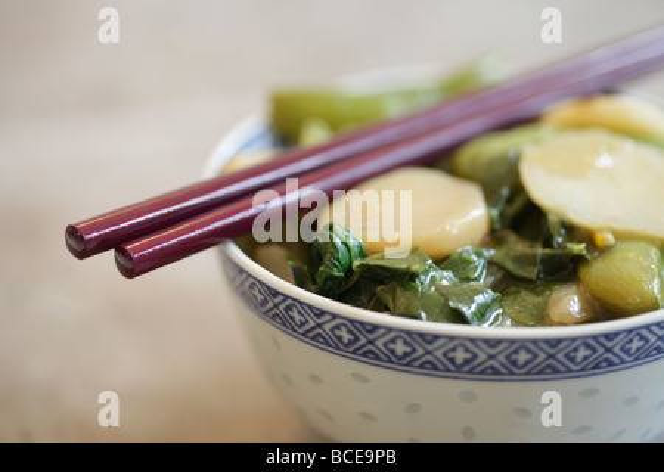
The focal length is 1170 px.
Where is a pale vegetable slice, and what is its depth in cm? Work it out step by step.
Pixel: (413, 213)
Opposite edges: (322, 211), (487, 213)
Apparent size = sqrt((487 - 322)^2 + (213 - 211)^2) = 165 px
Physical size: about 3.2 cm
Depth = focal length * physical size / apparent size = 1170 * 3.2 / 165 = 22.7 cm
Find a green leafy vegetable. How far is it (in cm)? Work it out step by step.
Pixel: (536, 257)
Opposite edges: (493, 252), (586, 258)
Apparent size = sqrt((586 - 493)^2 + (258 - 252)^2) = 93 px
Physical size: about 1.7 cm
Depth = focal length * physical size / apparent size = 1170 * 1.7 / 93 = 21.4 cm
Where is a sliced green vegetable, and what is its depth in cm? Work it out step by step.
Pixel: (374, 101)
Opposite edges: (270, 118), (506, 74)
Apparent size = sqrt((506 - 270)^2 + (118 - 74)^2) = 240 px
Physical size: about 6.1 cm
Depth = focal length * physical size / apparent size = 1170 * 6.1 / 240 = 29.7 cm
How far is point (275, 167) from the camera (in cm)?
23.7
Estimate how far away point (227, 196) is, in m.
0.23
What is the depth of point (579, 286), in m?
0.22
